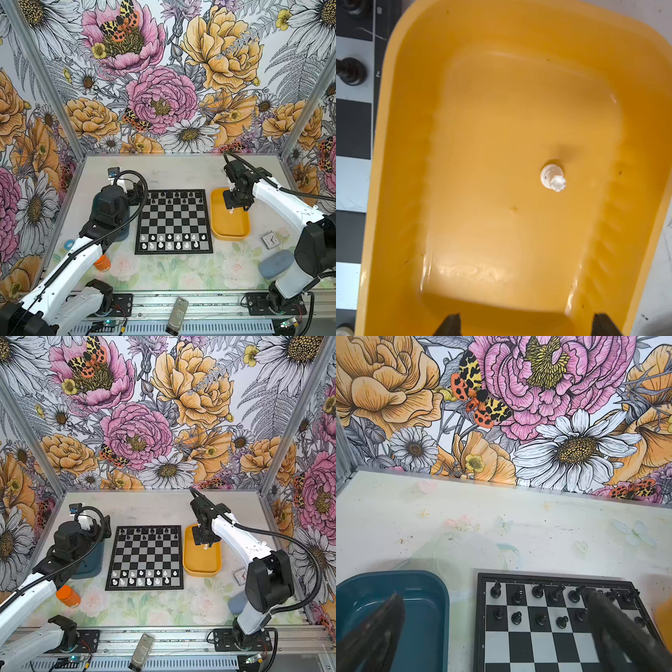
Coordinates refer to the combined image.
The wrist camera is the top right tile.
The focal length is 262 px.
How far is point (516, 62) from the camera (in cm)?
18.7
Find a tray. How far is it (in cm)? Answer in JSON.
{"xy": [417, 158], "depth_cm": 17.8}
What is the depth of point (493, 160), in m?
0.201
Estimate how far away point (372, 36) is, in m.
0.166
